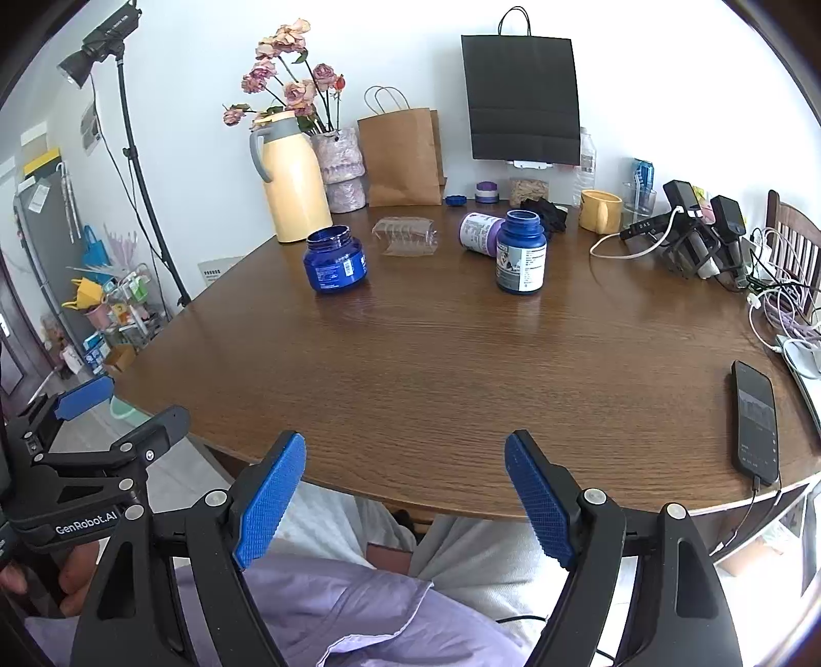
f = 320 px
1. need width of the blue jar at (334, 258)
About 8.5 cm.
